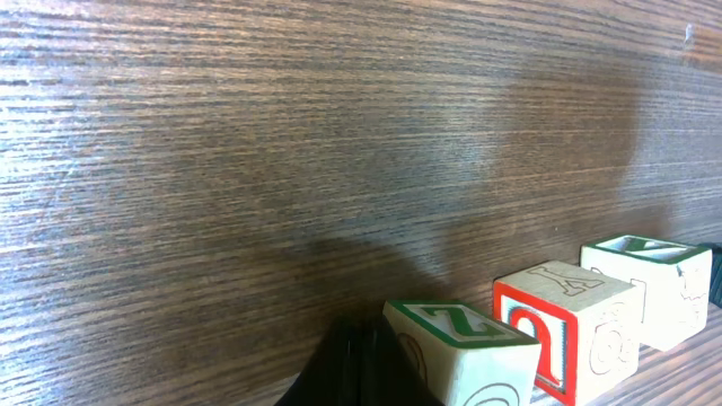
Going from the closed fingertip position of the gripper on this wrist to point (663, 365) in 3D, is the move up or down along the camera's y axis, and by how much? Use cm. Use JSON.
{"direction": "down", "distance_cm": 4.9}

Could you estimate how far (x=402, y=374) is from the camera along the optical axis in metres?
0.06

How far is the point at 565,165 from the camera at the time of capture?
0.13 metres

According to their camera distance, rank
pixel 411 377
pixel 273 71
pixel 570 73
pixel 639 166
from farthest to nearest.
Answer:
pixel 639 166 > pixel 570 73 > pixel 273 71 > pixel 411 377

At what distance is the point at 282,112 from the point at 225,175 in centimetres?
2.0

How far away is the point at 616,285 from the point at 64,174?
14.2cm

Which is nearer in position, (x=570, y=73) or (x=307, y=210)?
(x=307, y=210)

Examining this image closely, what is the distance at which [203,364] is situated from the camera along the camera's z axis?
0.08 metres

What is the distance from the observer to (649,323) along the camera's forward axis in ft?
0.40

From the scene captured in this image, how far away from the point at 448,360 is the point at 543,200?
7.5 cm

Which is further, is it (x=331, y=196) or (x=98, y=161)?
(x=331, y=196)

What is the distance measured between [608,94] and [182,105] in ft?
0.48

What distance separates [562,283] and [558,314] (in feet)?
0.05

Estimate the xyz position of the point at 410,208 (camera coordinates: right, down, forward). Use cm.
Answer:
(1.3, 0.1, 10.4)

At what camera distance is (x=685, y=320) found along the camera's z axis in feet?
0.40

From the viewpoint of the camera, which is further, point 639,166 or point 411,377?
point 639,166

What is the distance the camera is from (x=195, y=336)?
0.08m

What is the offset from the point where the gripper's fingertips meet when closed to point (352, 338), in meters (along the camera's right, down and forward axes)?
(-0.002, -0.001, -0.007)

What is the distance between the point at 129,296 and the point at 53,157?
3.0cm

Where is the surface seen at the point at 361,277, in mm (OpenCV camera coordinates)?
(0, 20, 100)

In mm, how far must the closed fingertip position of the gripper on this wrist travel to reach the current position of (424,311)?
18

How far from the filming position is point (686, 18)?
155mm

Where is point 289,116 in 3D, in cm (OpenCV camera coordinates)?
(-1.7, -2.0, 8.6)

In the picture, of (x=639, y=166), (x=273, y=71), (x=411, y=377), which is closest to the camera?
(x=411, y=377)

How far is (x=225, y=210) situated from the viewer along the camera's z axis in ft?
0.27

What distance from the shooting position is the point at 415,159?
0.10 m

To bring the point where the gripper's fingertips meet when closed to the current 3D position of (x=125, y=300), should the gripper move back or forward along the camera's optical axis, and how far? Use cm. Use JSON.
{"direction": "back", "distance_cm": 2.0}
